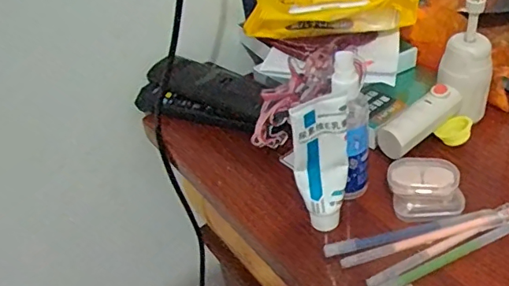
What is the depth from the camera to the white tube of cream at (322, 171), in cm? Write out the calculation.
Edge pixels: (320, 96), (323, 232)
True size across the view ~ 10.9 cm
Size in the image = sqrt((323 - 320)**2 + (232 - 96)**2) = 136 px
Focal length ~ 510 px
Depth = focal length * true size / size in the image = 510 * 10.9 / 136 = 40.9 cm
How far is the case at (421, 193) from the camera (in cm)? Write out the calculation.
Edge pixels: (389, 189), (460, 189)
True size across the view ~ 6.2 cm
Size in the image = 460 - 389 = 71 px
Depth = focal length * true size / size in the image = 510 * 6.2 / 71 = 44.5 cm
